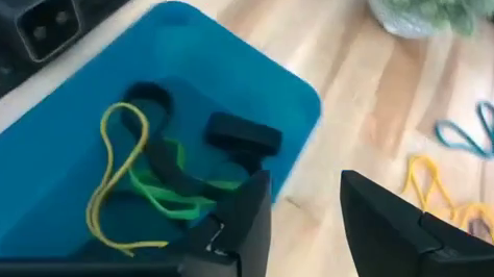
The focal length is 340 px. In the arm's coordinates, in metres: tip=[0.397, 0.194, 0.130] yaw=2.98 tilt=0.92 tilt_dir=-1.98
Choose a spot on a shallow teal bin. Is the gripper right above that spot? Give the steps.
Shallow teal bin: at (25, 183)
Spot straight below the gripper: (232, 259)
Error right in the image ~ -0.123 m
Error up in the image ~ 0.029 m
Image right, in the arm's axes = (cos(yaw), sin(yaw)) = (cos(2.98), sin(2.98)) = (-0.987, 0.161)
Image up, in the arm's axes = (-sin(yaw), cos(yaw)) = (-0.161, -0.987)
Move = error right * image right + error up * image up = -0.123 * (-0.987, 0.161) + 0.029 * (-0.161, -0.987) = (0.117, -0.048) m
Goal = tip + move = (0.397, 0.194) + (0.117, -0.048) = (0.514, 0.146) m
Distance to move = sqrt(0.117**2 + (-0.048)**2) = 0.126 m
Lined up (within 0.02 m)? 0.126 >= 0.02, so no
